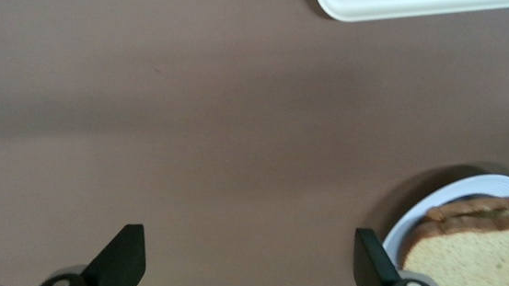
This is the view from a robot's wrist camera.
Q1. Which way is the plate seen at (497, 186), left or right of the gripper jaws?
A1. right

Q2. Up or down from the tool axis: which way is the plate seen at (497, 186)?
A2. down

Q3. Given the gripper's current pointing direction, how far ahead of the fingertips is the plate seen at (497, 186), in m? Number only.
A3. 0.253

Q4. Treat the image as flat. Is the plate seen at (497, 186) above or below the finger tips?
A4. above

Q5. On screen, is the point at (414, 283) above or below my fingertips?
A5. below

